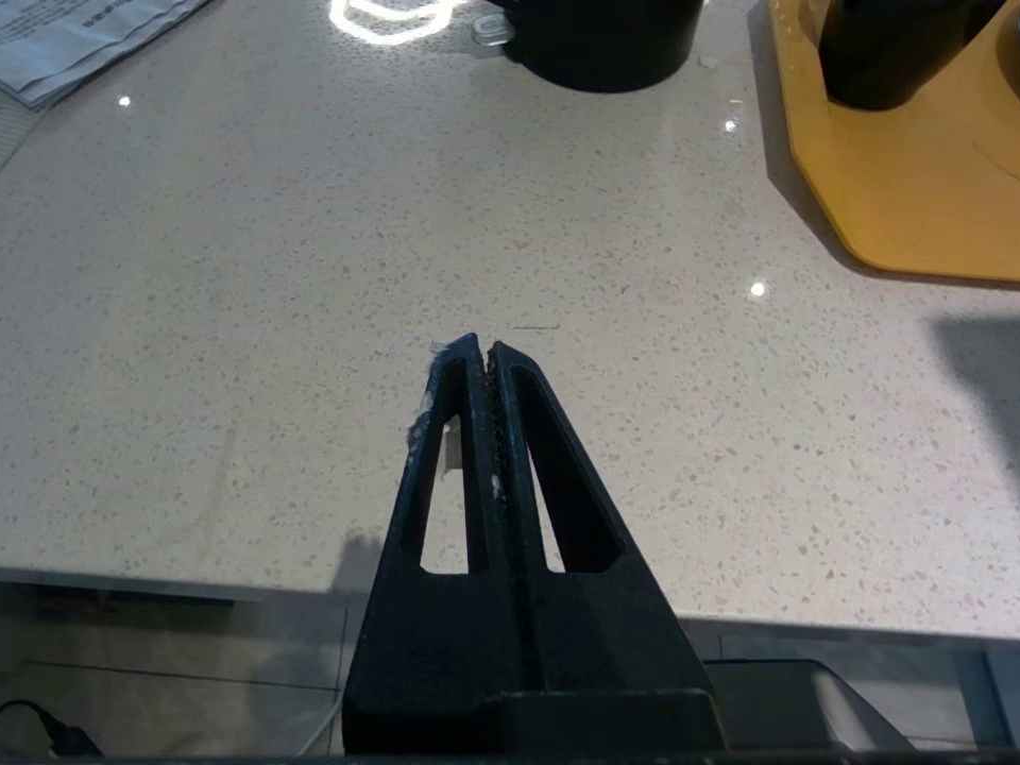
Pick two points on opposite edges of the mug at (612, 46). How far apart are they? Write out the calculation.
Physical size ≈ 12.9 cm
Opposite edges: (505, 46), (691, 46)
Size in the image = 691 − 505 = 186 px
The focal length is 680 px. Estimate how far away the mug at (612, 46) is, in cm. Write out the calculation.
Depth = focal length × physical size / size in the image = 680 × 12.9 / 186 = 47.2 cm
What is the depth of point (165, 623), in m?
1.19
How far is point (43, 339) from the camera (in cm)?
39.2
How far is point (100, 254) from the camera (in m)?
0.42
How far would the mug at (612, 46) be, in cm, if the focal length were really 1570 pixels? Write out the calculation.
Depth = focal length × physical size / size in the image = 1570 × 12.9 / 186 = 108.9 cm
